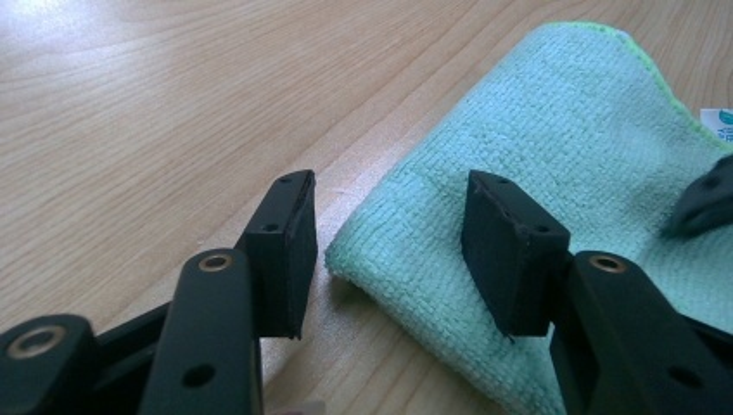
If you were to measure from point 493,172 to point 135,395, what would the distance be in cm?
9.6

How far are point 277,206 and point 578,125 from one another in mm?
95

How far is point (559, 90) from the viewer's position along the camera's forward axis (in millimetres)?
121

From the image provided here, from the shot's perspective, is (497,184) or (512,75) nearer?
(497,184)

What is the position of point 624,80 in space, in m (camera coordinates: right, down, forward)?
(0.088, -0.043, 0.126)

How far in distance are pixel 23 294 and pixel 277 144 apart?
84 millimetres

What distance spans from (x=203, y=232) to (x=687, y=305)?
13.9 cm

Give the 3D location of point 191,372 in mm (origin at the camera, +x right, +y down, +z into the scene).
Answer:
(-24, 22, 51)

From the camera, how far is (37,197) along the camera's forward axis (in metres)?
0.115

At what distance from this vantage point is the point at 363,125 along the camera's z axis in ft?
0.473

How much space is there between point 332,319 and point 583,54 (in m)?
0.122

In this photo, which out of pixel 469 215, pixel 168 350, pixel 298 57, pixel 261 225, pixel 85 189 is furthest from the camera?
pixel 298 57

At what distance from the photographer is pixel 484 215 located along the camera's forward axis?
88 mm

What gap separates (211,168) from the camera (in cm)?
12.7

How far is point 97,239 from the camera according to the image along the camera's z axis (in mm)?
111

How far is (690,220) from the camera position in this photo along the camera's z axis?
0.106 metres

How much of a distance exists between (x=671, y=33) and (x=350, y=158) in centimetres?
19.7

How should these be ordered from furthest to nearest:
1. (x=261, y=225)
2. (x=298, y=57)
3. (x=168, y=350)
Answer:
(x=298, y=57), (x=261, y=225), (x=168, y=350)

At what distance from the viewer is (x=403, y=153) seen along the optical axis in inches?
5.50

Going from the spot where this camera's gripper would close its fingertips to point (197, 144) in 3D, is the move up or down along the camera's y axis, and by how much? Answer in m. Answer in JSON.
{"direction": "up", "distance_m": 0.018}

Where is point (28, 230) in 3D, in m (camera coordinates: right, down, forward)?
(-0.100, 0.007, 0.110)

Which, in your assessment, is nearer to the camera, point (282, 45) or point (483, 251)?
point (483, 251)

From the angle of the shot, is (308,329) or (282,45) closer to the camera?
(308,329)

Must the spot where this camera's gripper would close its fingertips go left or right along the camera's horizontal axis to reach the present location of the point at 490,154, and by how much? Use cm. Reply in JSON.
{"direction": "right", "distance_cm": 3.1}

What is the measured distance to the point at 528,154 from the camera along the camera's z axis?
4.33 inches

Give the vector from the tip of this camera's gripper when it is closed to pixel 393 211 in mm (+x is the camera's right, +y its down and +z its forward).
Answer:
(2, 6, -9)

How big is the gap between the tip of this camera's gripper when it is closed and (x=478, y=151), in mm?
30
